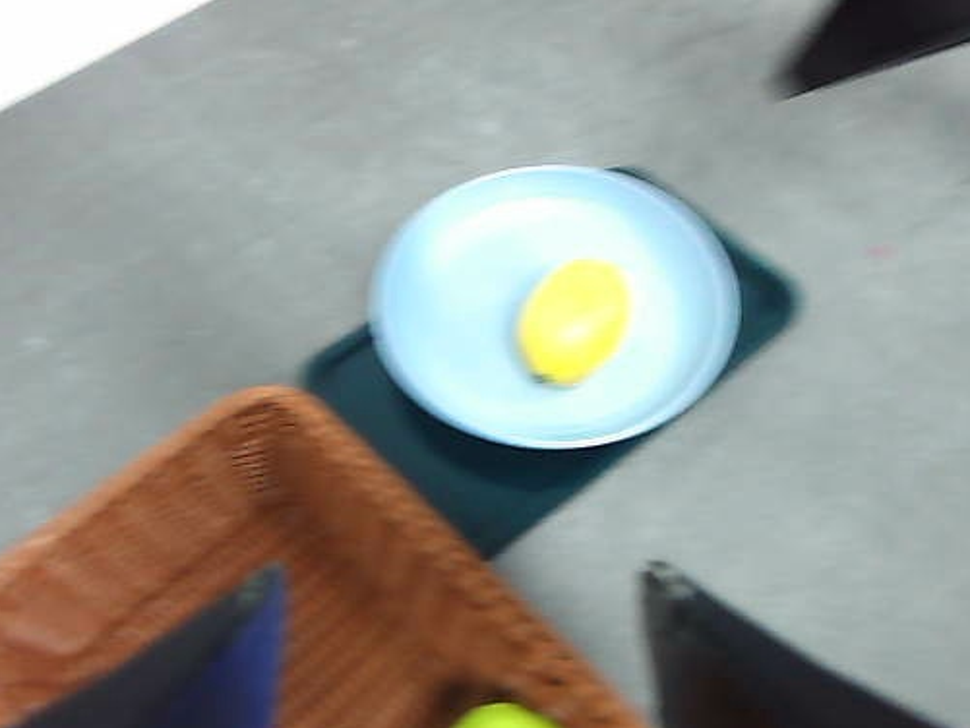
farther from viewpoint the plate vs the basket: the plate
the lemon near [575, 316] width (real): 70 millimetres
